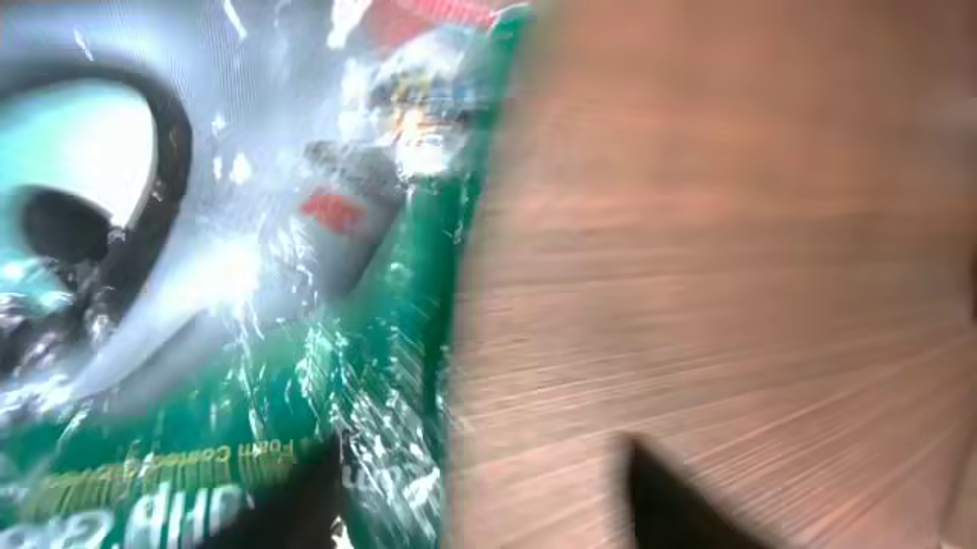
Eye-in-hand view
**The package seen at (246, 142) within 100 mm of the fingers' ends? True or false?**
true

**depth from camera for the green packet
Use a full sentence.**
The depth of the green packet is 110 mm.

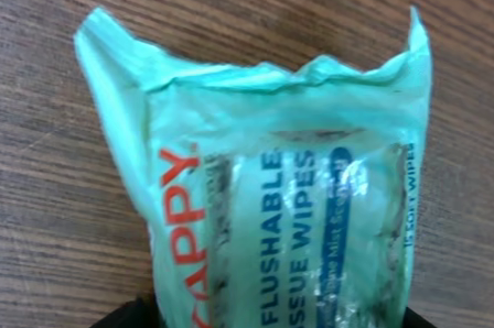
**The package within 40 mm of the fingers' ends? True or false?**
false

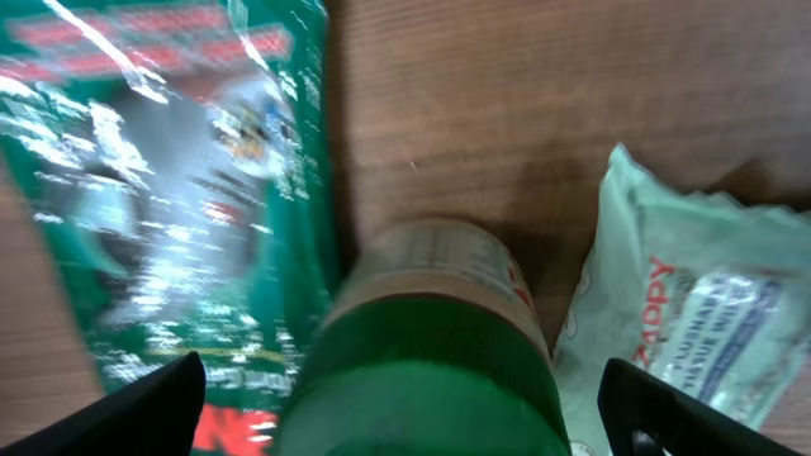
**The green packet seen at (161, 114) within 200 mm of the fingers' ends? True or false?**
true

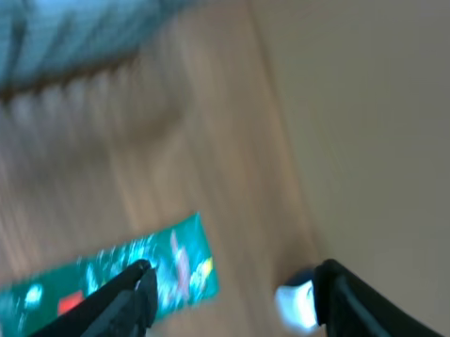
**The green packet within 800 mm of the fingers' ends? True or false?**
true

